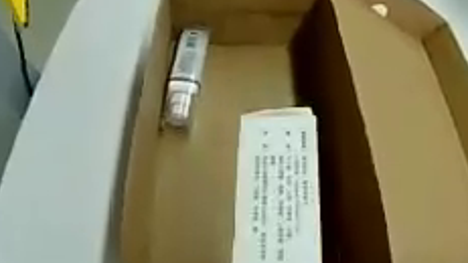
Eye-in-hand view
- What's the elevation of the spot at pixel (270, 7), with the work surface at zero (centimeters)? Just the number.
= 5.5
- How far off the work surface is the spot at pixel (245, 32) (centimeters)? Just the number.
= 2.1
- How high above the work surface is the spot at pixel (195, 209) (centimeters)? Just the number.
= 0.0
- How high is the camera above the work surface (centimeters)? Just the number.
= 30.8
